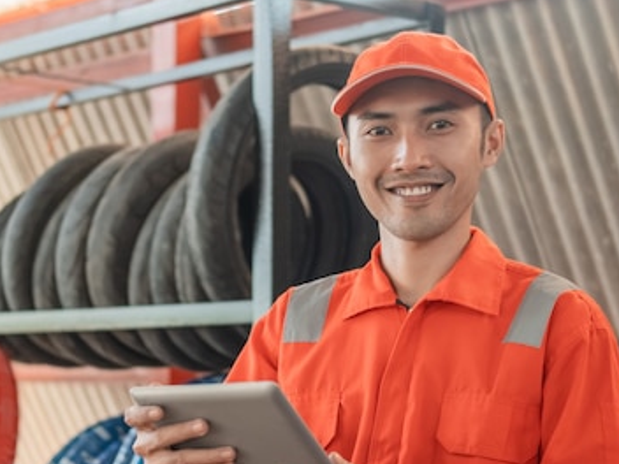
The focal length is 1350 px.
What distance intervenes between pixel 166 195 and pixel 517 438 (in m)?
2.19

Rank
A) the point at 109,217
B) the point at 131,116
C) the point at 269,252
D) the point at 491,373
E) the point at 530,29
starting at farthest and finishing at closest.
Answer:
1. the point at 131,116
2. the point at 530,29
3. the point at 109,217
4. the point at 269,252
5. the point at 491,373

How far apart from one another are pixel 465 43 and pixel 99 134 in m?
2.72

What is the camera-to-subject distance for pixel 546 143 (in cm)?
528

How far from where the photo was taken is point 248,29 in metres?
6.02

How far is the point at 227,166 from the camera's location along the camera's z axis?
343 cm

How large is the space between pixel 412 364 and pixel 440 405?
0.08 meters

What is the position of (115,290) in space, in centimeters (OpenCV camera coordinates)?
(-58, 18, 399)

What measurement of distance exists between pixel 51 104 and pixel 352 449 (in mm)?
3300

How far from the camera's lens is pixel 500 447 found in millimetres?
1972

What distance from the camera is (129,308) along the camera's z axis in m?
3.82

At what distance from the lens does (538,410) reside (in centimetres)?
200

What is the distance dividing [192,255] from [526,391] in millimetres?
1694

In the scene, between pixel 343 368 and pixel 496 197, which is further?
pixel 496 197

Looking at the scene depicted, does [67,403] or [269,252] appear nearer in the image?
[269,252]

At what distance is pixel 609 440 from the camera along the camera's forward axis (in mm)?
1904

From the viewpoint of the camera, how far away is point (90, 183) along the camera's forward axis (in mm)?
4229

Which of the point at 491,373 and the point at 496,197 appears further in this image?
the point at 496,197

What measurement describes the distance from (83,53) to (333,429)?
563cm

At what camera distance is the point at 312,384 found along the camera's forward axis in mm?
2126

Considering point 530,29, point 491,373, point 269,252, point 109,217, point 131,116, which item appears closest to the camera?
point 491,373

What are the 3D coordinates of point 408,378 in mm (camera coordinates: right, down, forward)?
(150, 222, 2045)

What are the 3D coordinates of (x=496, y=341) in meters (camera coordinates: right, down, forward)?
(0.28, 0.17, 2.04)
